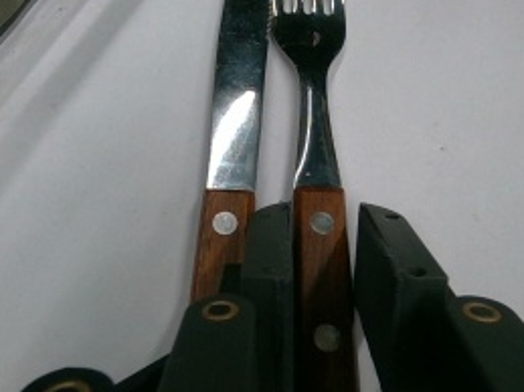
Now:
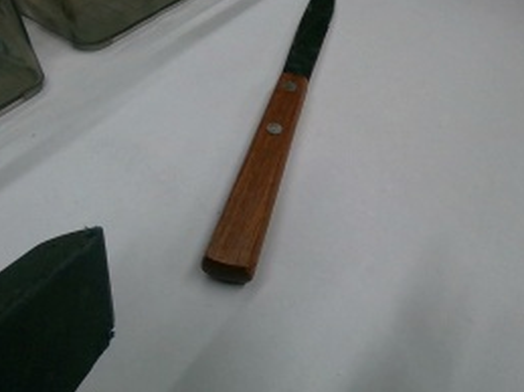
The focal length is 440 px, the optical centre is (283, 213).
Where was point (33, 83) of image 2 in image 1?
out of view
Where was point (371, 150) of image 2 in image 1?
hidden
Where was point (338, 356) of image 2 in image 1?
out of view
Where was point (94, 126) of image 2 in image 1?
out of view
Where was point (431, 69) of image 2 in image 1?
[444, 88]
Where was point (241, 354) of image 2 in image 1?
out of view
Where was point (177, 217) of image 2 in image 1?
out of view
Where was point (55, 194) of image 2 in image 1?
out of view
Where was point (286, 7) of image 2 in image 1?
out of view
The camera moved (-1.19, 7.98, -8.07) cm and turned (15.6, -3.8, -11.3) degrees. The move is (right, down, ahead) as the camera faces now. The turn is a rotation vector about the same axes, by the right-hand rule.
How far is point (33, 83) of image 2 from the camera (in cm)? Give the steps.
In image 1: out of view, so can't triangulate
Depth ≈ 17.7 cm
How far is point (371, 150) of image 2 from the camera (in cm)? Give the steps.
In image 1: hidden, so can't triangulate
Depth ≈ 17.5 cm
